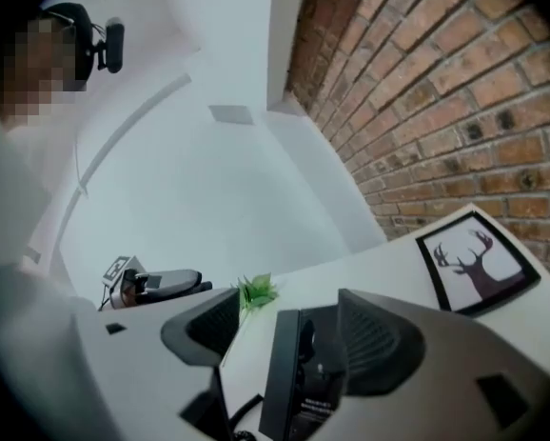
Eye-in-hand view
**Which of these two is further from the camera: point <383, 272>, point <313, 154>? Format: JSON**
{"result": "point <313, 154>"}

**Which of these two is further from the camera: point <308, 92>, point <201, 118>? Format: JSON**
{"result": "point <201, 118>"}

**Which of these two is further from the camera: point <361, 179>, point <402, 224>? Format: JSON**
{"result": "point <361, 179>"}

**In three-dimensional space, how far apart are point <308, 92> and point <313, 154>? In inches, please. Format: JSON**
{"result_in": 10.9}

